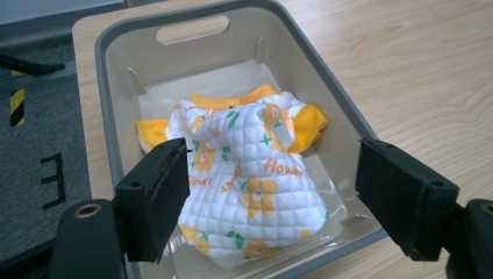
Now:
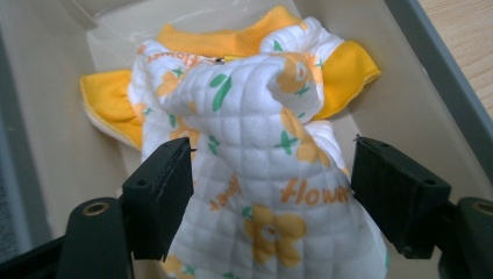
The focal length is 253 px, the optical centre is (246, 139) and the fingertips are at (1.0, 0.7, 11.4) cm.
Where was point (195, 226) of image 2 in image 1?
[211, 203]
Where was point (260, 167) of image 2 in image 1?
[252, 153]
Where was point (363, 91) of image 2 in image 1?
[320, 135]
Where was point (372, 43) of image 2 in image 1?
[322, 106]
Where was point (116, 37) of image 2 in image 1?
[158, 100]
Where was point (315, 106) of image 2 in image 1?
[287, 138]
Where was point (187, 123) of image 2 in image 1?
[208, 145]
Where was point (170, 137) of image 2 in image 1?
[194, 158]
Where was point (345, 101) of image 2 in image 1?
[309, 141]
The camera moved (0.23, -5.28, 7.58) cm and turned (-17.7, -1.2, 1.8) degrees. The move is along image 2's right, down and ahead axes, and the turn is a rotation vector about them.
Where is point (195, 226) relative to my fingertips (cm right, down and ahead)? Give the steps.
In image 1: (211, 203)
Lens distortion: small
With the camera's turn undone = (211, 203) rotated by (17.7, 1.2, -1.8) degrees = (218, 124)
Disparity in y = 124 − 226 = -102 px
Pixels from centre = 124 − 139 = -15 px
Depth = (focal length × move down − pixels from centre × move ahead) ÷ disparity = (253 × (-5.28) − (-15) × 7.58) ÷ (-102) = (-1335.84 − (-113.7)) ÷ (-102) = -1222.14 ÷ (-102) = 12.0 cm
Right of the camera = (x − centre x) × depth ÷ focal length = (195 − 246) × 12.0 ÷ 253 = -2.4 cm
Down from the camera = (y − centre y) × depth ÷ focal length = (226 − 139) × 12.0 ÷ 253 = 4.1 cm
Offset = (right, down, depth) − fingertips = (-2.4, 4.1, 12.0) − (1.0, 0.7, 11.4) = (-3.4, 3.4, 0.6) cm
If I closed now, would that point be between the fingertips? no
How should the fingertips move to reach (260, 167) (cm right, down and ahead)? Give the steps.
In image 1: (252, 153)
Lens distortion: small
With the camera's turn undone = (252, 153) rotated by (17.7, 1.2, -1.8) degrees = (257, 73)
Disparity in y = 73 − 167 = -94 px
Pixels from centre = 73 − 139 = -66 px
Depth = (focal length × move down − pixels from centre × move ahead) ÷ disparity = (253 × (-5.28) − (-66) × 7.58) ÷ (-94) = (-1335.84 − (-500.28)) ÷ (-94) = -835.56 ÷ (-94) = 8.9 cm
Right of the camera = (x − centre x) × depth ÷ focal length = (260 − 246) × 8.9 ÷ 253 = 0.5 cm
Down from the camera = (y − centre y) × depth ÷ focal length = (167 − 139) × 8.9 ÷ 253 = 1.0 cm
Offset = (right, down, depth) − fingertips = (0.5, 1.0, 8.9) − (1.0, 0.7, 11.4) = (-0.5, 0.3, -2.5) cm
If I closed now, would that point be between the fingertips? yes
